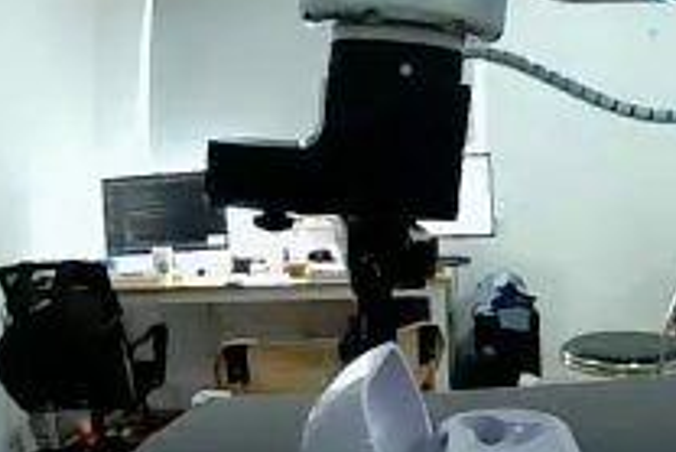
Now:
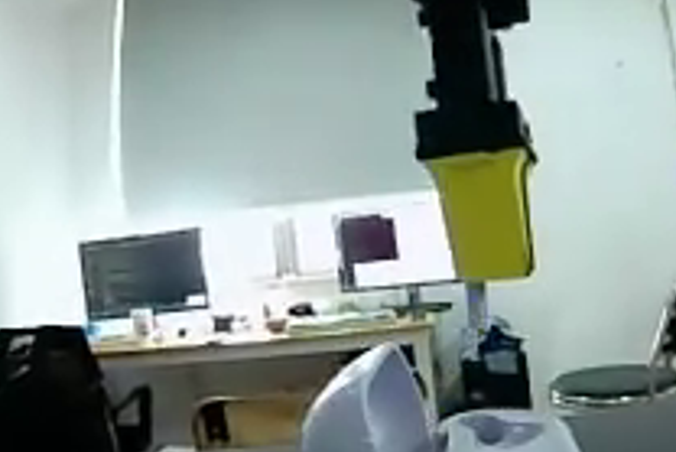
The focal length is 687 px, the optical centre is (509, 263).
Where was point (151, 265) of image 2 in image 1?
[172, 203]
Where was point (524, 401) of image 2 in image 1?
[535, 363]
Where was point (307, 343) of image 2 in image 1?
[325, 289]
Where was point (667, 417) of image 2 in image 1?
[674, 397]
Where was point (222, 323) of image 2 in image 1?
[241, 264]
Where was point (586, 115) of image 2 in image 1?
[614, 81]
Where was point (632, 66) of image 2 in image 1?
[662, 36]
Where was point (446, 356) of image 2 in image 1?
[461, 309]
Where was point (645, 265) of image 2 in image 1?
[661, 235]
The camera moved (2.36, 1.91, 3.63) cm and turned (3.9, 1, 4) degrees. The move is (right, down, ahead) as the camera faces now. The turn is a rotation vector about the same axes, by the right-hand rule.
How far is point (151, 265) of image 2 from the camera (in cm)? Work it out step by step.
Match in image 1: (172, 203)
Lens distortion: too large to triangulate
Depth by eye ≈ 251.9 cm
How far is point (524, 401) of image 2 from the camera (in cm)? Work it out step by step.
Match in image 1: (535, 363)
Lens distortion: small
Corrected for the turn = (535, 363) rotated by (-3.9, -1, -4) degrees = (532, 410)
Parallax in y = 410 - 401 = 9 px, too small to triangulate
Depth by eye ≈ 254.2 cm
